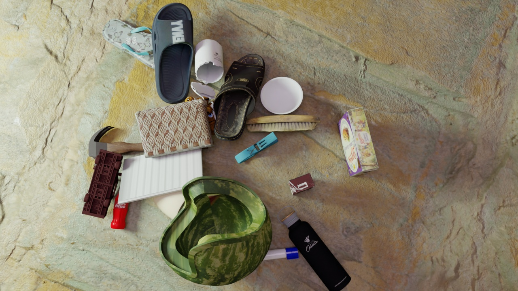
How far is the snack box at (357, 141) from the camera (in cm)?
90.2
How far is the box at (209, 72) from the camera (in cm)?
97.1
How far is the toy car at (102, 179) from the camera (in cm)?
96.8
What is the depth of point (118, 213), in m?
0.961
